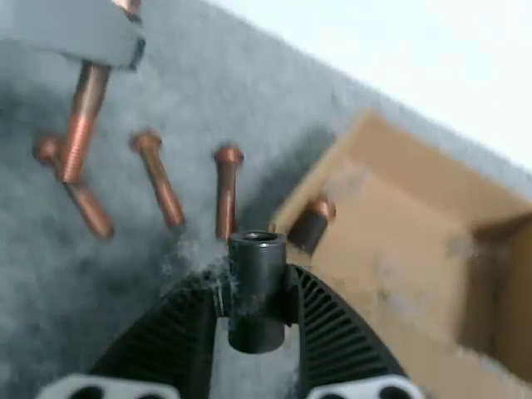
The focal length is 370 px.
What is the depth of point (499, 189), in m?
0.285
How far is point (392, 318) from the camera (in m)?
0.175
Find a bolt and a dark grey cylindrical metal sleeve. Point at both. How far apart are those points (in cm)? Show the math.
Bolt: pixel (146, 143), depth ≈ 24.8 cm
Dark grey cylindrical metal sleeve: pixel (258, 253), depth ≈ 10.7 cm
Difference in the image plane ≈ 9.6 cm
Depth difference = 24.8 - 10.7 = 14.1 cm
Distance = √(difference in the image plane² + depth difference²) = √(9.6² + 14.1²) = 17.1 cm
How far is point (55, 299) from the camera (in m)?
0.172
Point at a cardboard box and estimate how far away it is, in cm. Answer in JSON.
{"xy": [426, 248], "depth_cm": 28.1}
